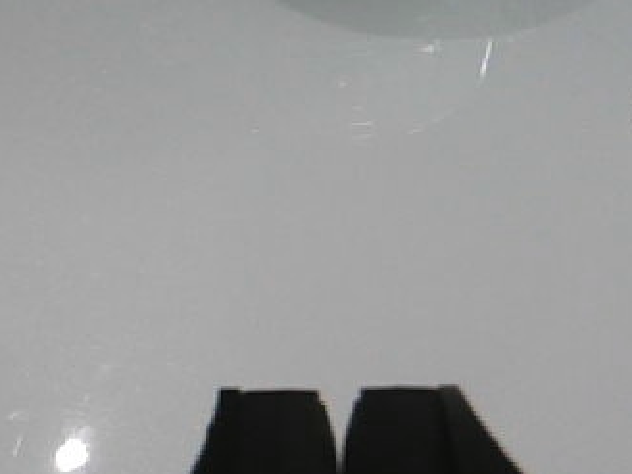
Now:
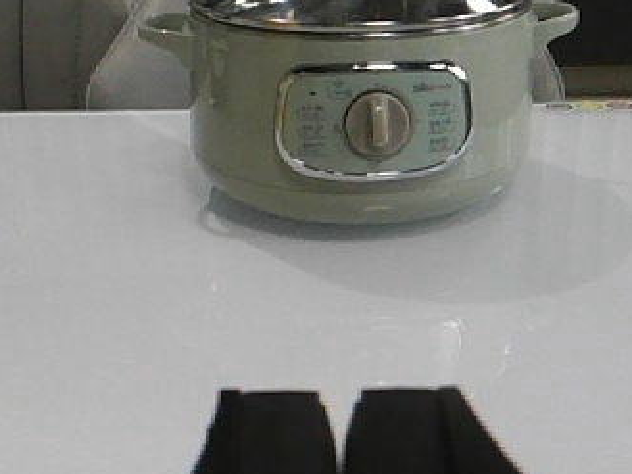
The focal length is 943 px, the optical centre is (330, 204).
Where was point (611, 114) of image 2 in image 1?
out of view
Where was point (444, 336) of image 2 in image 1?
[422, 77]
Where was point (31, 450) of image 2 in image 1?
[14, 205]
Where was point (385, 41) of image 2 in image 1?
out of view
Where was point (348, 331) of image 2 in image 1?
[324, 72]
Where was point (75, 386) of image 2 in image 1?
[51, 136]
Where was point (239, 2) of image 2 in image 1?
out of view
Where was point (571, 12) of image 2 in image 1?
out of view
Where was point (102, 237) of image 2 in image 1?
out of view
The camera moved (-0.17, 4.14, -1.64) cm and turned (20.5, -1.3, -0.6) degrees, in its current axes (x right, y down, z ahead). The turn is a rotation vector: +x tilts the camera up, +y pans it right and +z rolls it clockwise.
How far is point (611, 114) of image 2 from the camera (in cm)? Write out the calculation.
Match in image 1: out of view, so can't triangulate
Estimated depth ≈ 84.9 cm
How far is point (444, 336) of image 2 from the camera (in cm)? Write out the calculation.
Match in image 1: (422, 77)
Lens distortion: small
Corrected for the turn = (422, 77) rotated by (-20.5, 1.3, 0.6) degrees = (445, 420)
Parallax in y = 420 - 336 = 84 px
Pixels from centre = 420 - 204 = 216 px
Depth = (focal length · move down - pixels from centre · move ahead) / parallax = (943 · 4.14 - 216 · (-1.64)) / 84 = (3904.02 - (-354.24)) / 84 = 4258.26 / 84 = 50.7 cm
